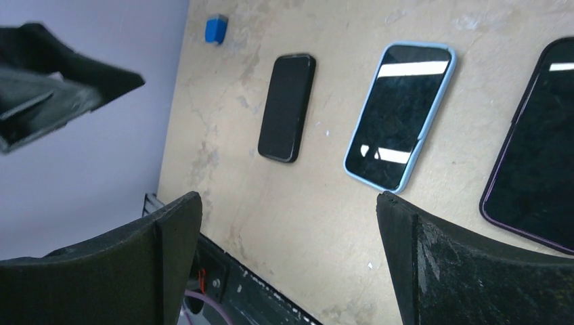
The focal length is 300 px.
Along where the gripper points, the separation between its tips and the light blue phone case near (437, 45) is 0.183 m.
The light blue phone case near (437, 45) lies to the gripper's right.
